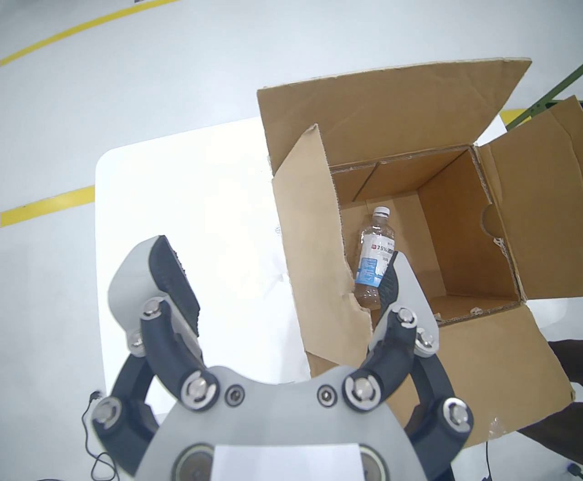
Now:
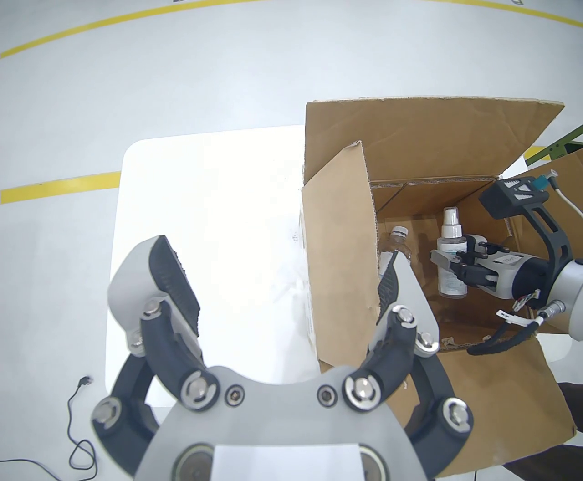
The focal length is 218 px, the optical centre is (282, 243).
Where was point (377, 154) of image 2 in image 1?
[342, 135]
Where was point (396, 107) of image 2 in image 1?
[352, 84]
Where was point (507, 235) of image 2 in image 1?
[487, 203]
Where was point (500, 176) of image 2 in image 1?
[475, 143]
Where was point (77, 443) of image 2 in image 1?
[97, 457]
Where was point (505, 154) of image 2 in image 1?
[476, 119]
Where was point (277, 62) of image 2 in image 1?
[248, 52]
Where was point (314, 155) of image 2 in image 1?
[276, 144]
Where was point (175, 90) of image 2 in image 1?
[147, 94]
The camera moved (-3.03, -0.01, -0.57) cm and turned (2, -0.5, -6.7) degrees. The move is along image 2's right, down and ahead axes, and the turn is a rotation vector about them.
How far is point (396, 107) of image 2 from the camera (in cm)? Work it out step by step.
Same point in image 1: (352, 84)
Lens distortion: too large to triangulate
Depth by eye ~ 21.7 cm
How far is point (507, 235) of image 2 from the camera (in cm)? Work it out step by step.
Same point in image 1: (487, 203)
Lens distortion: too large to triangulate
Depth by eye ~ 30.1 cm
